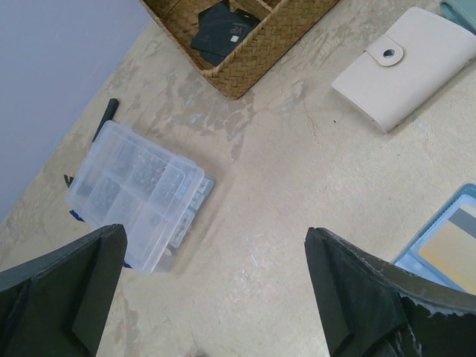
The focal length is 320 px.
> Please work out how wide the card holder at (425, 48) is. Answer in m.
About 0.073m.
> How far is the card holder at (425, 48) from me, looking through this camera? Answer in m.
About 0.283m.
